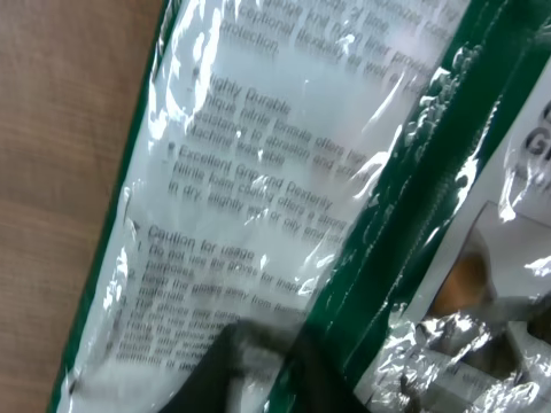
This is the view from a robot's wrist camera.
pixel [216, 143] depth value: 7.3 centimetres
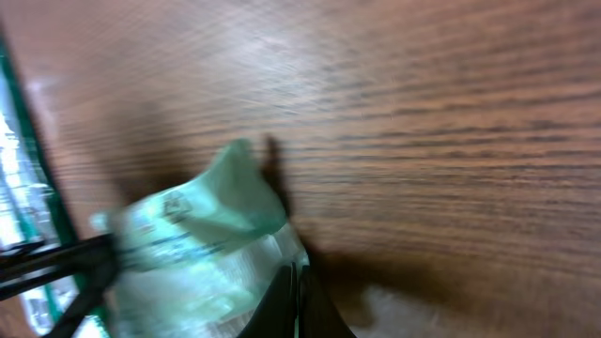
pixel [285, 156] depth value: 9.8 centimetres
